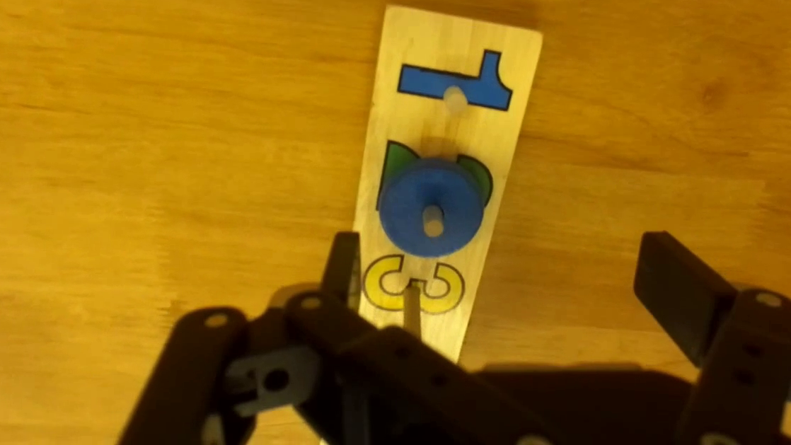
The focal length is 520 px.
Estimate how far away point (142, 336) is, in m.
0.23
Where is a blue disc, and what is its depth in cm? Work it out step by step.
Location: (434, 184)
Edges: (389, 238), (474, 179)
Size in pixels = √((474 − 389)² + (238 − 179)²) = 103 px
Physical size ≈ 3.8 cm
Depth = focal length × physical size ÷ size in pixels = 520 × 3.8 ÷ 103 = 19.2 cm
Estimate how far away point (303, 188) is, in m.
0.20
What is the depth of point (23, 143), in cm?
19.5
